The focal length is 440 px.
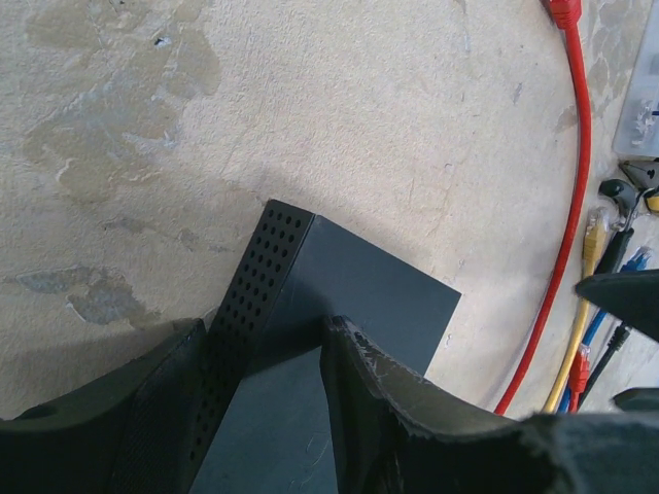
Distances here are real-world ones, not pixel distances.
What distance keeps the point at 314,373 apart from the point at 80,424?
0.101m

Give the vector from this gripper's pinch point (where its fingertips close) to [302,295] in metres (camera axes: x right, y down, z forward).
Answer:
(0.011, -0.010, -0.007)

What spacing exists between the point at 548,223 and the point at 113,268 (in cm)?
27.1

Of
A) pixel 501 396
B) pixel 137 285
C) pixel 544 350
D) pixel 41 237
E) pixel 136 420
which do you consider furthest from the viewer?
pixel 544 350

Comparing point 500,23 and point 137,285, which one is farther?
point 500,23

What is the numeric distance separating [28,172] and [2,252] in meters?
0.021

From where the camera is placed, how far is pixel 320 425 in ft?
0.542

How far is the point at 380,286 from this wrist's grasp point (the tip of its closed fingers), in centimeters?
4.4

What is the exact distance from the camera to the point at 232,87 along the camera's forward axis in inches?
5.15

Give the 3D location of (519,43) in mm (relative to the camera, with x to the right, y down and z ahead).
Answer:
(92, -99, 222)

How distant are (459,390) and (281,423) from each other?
6.65 inches

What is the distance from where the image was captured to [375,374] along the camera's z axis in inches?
3.73

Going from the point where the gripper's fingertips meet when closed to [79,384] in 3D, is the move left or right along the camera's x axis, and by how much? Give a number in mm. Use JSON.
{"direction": "left", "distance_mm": 53}

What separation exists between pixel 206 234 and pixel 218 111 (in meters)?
0.038

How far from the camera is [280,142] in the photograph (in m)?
0.148

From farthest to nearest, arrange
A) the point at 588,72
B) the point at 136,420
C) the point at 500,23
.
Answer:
the point at 588,72 > the point at 500,23 > the point at 136,420

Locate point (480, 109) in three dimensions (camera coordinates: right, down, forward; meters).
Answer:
(0.071, -0.065, 0.216)

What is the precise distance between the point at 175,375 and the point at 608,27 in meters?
0.313

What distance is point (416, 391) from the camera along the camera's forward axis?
0.087 metres

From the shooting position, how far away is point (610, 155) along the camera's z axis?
334mm

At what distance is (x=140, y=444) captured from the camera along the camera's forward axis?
2.67 inches

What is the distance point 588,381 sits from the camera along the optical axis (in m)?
0.450

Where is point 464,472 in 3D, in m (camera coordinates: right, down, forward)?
(0.015, 0.025, 0.049)

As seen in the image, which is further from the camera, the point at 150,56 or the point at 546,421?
the point at 150,56

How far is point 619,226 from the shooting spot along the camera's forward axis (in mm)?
377

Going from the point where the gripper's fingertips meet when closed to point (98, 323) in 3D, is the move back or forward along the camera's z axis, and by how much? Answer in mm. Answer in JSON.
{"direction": "back", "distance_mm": 24}

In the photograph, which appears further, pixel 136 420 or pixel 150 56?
pixel 150 56
